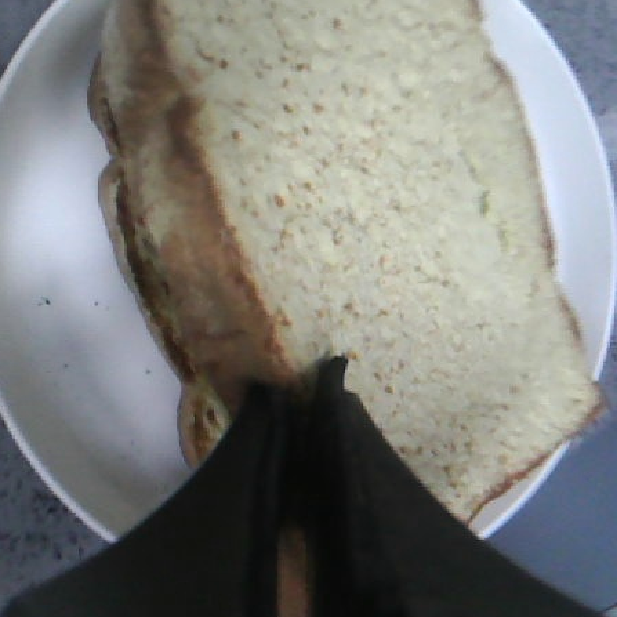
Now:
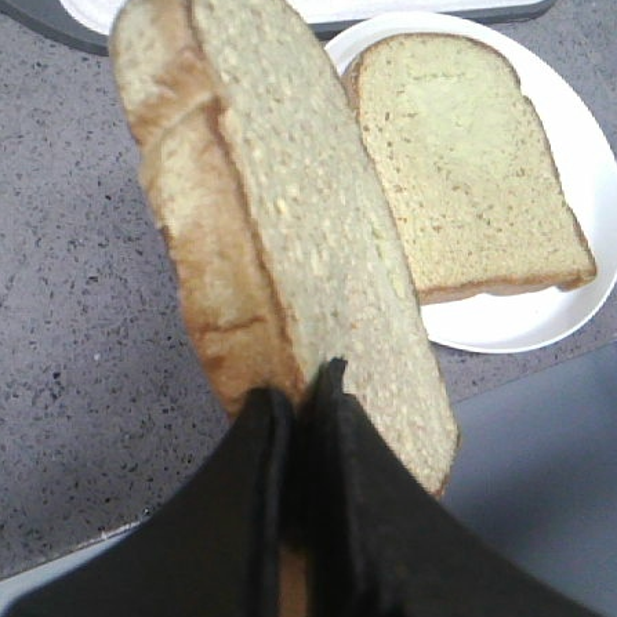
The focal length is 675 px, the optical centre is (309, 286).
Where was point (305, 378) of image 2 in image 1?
moved
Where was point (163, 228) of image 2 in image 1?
moved
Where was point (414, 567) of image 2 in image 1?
on the gripper
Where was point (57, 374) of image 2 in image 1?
out of view
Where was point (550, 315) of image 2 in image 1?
hidden
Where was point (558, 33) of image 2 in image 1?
out of view
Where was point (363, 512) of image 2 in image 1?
on the gripper
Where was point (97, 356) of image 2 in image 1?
out of view
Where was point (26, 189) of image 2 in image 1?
out of view
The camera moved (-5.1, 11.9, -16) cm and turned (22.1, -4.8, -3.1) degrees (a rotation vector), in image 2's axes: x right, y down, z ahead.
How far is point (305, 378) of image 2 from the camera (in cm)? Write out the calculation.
In image 1: it moved, so can't triangulate
Estimated depth ~ 12.2 cm
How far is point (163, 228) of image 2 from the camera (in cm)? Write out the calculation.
In image 1: it moved, so can't triangulate
Estimated depth ~ 12.0 cm
